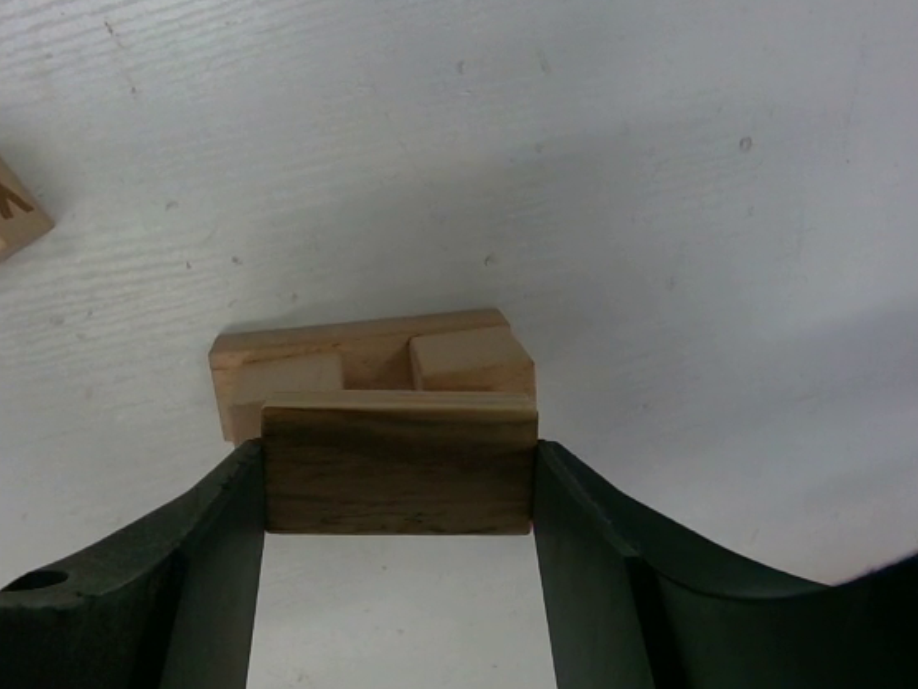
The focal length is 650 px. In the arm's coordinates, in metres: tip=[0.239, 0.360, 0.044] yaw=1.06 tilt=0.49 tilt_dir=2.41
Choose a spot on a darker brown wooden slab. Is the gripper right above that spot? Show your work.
Darker brown wooden slab: pixel (398, 466)
Where the gripper would land: (405, 427)
Gap right in the image ≈ -0.004 m
Gap up in the image ≈ 0.000 m
Image right, in the arm's axes = (cos(yaw), sin(yaw)) = (cos(1.06), sin(1.06)) = (0.489, 0.872)
Image up, in the arm's axes = (-sin(yaw), cos(yaw)) = (-0.872, 0.489)
Move = gap right · image right + gap up · image up = -0.004 · (0.489, 0.872) + 0.000 · (-0.872, 0.489) = (-0.002, -0.003) m
Target = tip + move = (0.239, 0.360) + (-0.002, -0.003) = (0.237, 0.357) m
Length of the move = √((-0.002)² + (-0.003)²) = 0.004 m
Lined up (within 0.02 m)? 0.004 < 0.02, so yes
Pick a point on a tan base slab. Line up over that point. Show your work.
Tan base slab: pixel (253, 347)
Where the gripper would land: (405, 427)
Gap right in the image ≈ -0.039 m
Gap up in the image ≈ 0.001 m
Image right, in the arm's axes = (cos(yaw), sin(yaw)) = (cos(1.06), sin(1.06)) = (0.489, 0.872)
Image up, in the arm's axes = (-sin(yaw), cos(yaw)) = (-0.872, 0.489)
Move = gap right · image right + gap up · image up = -0.039 · (0.489, 0.872) + 0.001 · (-0.872, 0.489) = (-0.020, -0.034) m
Target = tip + move = (0.239, 0.360) + (-0.020, -0.034) = (0.219, 0.326) m
Length of the move = √((-0.020)² + (-0.034)²) = 0.039 m
Lined up before the move (within 0.02 m)? 0.039 ≥ 0.02, so no
